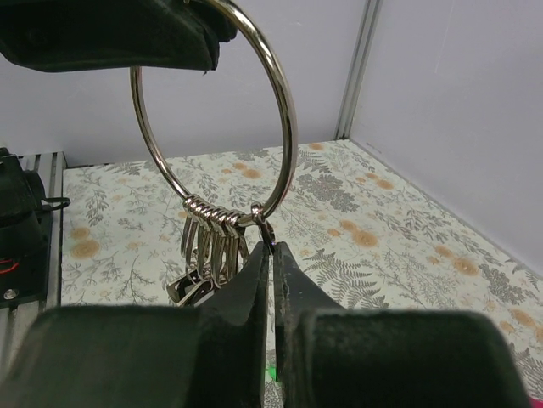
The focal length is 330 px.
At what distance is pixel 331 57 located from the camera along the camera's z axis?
33.21 inches

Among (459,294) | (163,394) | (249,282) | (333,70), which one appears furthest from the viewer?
(333,70)

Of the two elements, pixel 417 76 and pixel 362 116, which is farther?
pixel 362 116

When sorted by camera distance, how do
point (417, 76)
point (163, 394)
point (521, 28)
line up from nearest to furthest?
point (163, 394)
point (521, 28)
point (417, 76)

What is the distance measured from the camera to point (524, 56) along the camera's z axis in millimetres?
546

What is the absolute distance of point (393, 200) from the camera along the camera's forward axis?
0.703 m

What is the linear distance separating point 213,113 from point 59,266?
48.1 centimetres

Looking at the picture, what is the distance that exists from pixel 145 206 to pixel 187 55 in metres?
0.521

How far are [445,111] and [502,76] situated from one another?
0.403 feet

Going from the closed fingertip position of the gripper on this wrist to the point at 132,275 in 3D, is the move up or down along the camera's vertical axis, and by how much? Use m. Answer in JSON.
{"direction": "down", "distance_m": 0.076}

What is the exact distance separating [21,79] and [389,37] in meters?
0.780

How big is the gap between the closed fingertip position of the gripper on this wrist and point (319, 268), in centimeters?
37.8

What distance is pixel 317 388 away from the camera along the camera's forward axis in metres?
0.030

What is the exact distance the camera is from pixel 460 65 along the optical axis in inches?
25.39

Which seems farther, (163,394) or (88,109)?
(88,109)

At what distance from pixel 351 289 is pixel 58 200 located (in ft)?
1.456

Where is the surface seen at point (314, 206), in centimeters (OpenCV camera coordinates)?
(7.8, -0.3, 64.9)

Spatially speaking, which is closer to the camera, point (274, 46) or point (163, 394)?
point (163, 394)

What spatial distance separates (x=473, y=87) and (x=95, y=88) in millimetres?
742

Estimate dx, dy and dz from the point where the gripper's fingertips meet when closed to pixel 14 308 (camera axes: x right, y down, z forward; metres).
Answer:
(-0.315, 0.103, 0.249)

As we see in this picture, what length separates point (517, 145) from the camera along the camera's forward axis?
1.897 feet

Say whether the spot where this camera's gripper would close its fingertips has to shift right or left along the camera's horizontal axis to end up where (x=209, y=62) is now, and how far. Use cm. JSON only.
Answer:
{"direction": "left", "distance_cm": 2.0}

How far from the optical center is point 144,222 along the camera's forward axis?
1.811ft

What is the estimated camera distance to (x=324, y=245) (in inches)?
22.00

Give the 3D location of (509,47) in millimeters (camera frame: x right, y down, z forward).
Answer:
(404, -275, 564)

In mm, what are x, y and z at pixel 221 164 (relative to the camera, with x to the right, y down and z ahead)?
(-119, -96, 738)

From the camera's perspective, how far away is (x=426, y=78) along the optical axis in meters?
0.718
